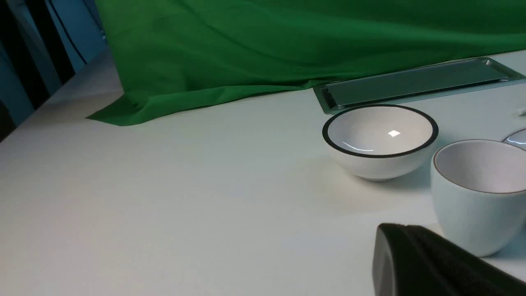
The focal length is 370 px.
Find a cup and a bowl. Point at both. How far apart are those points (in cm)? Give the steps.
Cup: at (477, 165), depth ≈ 30.7 cm
Bowl: at (379, 136), depth ≈ 42.5 cm
Offset across the image ≈ 5.3 cm
Depth offset = 42.5 - 30.7 = 11.8 cm
Total distance = sqrt(offset across the image^2 + depth offset^2) = sqrt(5.3^2 + 11.8^2) = 12.9 cm
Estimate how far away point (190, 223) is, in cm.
38.9
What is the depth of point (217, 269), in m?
0.329
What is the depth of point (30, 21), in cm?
90.8
